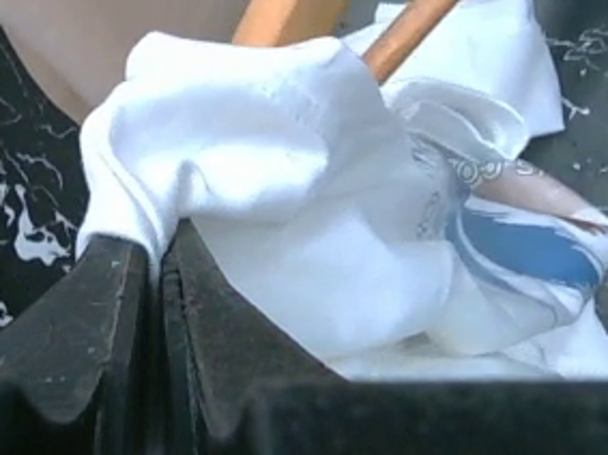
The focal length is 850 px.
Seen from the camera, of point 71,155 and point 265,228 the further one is point 71,155.
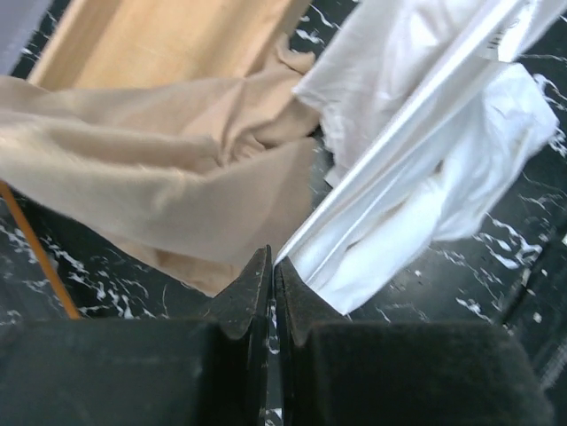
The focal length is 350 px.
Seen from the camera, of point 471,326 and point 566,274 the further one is point 566,274.
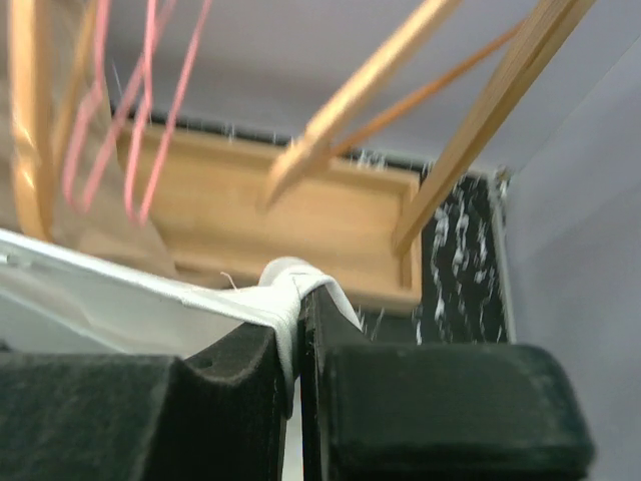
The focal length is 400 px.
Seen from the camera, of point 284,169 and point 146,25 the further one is point 146,25.
